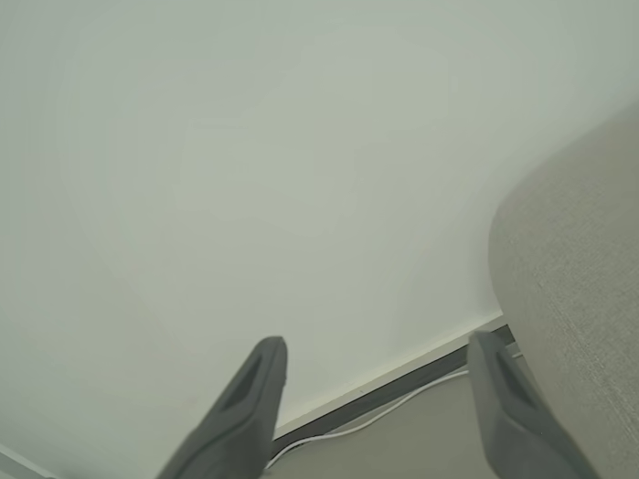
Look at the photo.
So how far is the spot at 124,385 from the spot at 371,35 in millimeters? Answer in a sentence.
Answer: The spot at 124,385 and the spot at 371,35 sit about 676 millimeters from each other.
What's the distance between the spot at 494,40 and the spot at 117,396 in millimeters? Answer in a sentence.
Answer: A straight line from the spot at 494,40 to the spot at 117,396 would be 798 millimeters long.
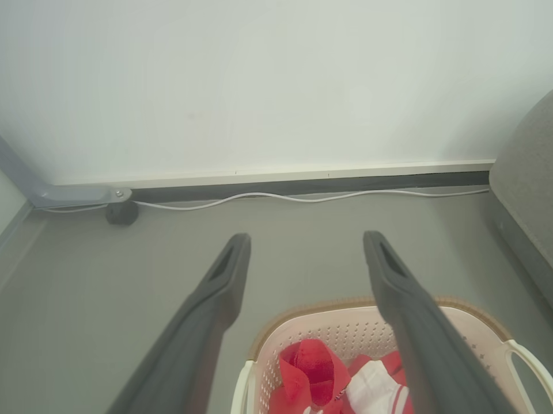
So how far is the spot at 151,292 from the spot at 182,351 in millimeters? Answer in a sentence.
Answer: The spot at 151,292 and the spot at 182,351 sit about 510 millimeters from each other.
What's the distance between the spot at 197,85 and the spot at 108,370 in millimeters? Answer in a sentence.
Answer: A straight line from the spot at 197,85 to the spot at 108,370 would be 468 millimeters long.
